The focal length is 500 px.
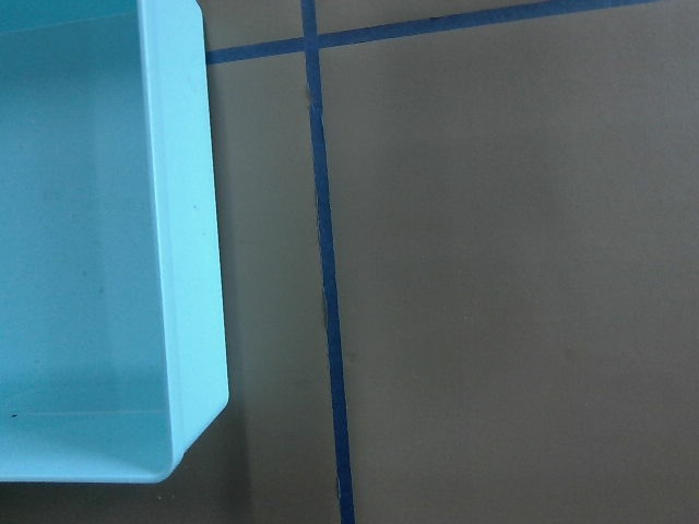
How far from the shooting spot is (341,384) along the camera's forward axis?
36.4 centimetres

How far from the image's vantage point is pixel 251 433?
0.372 metres

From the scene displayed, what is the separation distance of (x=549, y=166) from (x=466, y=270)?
3.54 inches

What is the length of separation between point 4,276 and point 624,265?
46.1cm

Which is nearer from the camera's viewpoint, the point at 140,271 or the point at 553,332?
the point at 553,332

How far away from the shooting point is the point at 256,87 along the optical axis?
0.371m

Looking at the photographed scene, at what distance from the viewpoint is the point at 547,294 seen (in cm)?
34.4

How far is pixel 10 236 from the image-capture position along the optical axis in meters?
0.397

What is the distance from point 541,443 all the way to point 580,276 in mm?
117

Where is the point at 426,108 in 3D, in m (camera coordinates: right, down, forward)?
(0.053, -0.107, 0.355)

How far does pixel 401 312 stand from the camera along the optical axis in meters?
0.358

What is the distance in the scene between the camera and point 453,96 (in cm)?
35.2

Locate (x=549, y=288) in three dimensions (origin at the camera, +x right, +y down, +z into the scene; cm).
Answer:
(13.6, 1.9, 34.4)

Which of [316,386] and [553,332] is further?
[316,386]

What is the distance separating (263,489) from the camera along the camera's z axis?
0.371 meters

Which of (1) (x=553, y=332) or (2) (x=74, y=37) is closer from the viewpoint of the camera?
(1) (x=553, y=332)

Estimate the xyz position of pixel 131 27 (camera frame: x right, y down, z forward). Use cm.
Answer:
(-16.6, -17.7, 38.2)

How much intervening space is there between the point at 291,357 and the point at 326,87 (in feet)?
0.647

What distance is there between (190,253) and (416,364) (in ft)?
0.560

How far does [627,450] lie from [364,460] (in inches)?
7.00

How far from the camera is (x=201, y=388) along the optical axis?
317 millimetres
